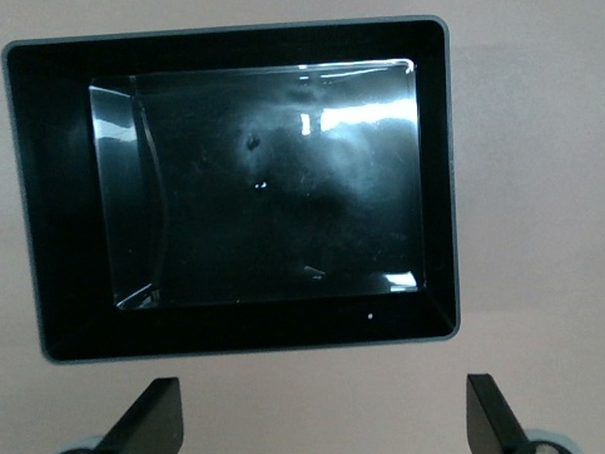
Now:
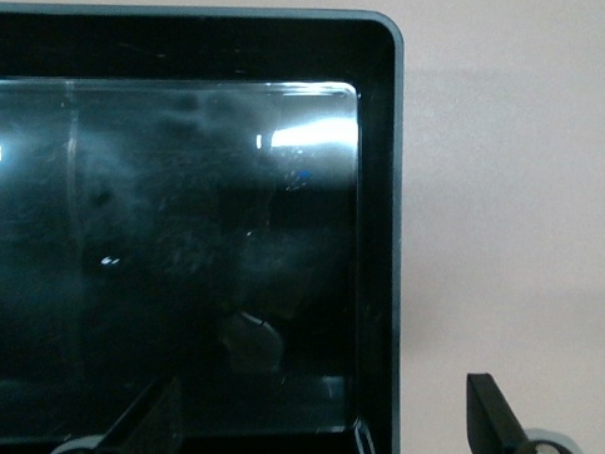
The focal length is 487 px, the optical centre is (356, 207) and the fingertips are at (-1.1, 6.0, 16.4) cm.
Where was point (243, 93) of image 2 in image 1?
[340, 69]
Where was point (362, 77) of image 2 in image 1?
[419, 54]
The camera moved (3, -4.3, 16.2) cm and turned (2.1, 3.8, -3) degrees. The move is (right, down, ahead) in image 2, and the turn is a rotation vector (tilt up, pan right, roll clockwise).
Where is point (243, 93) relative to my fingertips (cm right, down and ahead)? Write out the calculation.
Match in image 1: (340, 69)
Lens distortion: small
Without the rotation = (340, 69) rotated by (-2.1, -3.8, 3) degrees = (315, 86)
Shift in x = 315 − 243 = 72 px
Pixels from centre = 315 − 356 = -41 px
Depth = (focal length × move right − pixels from centre × move ahead) ÷ shift = (487 × 3 − (-41) × 16.2) ÷ 72 = (1461 − (-664.2)) ÷ 72 = 2125.2 ÷ 72 = 29.5 cm
Right of the camera = (x − centre x) × depth ÷ focal length = (243 − 356) × 29.5 ÷ 487 = -6.8 cm
Down from the camera = (y − centre y) × depth ÷ focal length = (93 − 207) × 29.5 ÷ 487 = -6.9 cm
Offset = (right, down, depth) − fingertips = (-6.8, -6.9, 29.5) − (-1.1, 6.0, 16.4) = (-5.7, -12.9, 13.1) cm
Between the fingers? no
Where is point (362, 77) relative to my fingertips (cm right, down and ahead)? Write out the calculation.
Match in image 1: (419, 54)
Lens distortion: small
Without the rotation = (419, 54) rotated by (-2.1, -3.8, 3) degrees = (393, 77)
Shift in x = 393 − 362 = 31 px
Pixels from centre = 393 − 356 = 37 px
Depth = (focal length × move right − pixels from centre × move ahead) ÷ shift = (487 × 3 − 37 × 16.2) ÷ 31 = (1461 − 599.4) ÷ 31 = 861.6 ÷ 31 = 27.8 cm
Right of the camera = (x − centre x) × depth ÷ focal length = (362 − 356) × 27.8 ÷ 487 = 0.3 cm
Down from the camera = (y − centre y) × depth ÷ focal length = (77 − 207) × 27.8 ÷ 487 = -7.4 cm
Offset = (right, down, depth) − fingertips = (0.3, -7.4, 27.8) − (-1.1, 6.0, 16.4) = (1.4, -13.4, 11.4) cm
Between the fingers? no
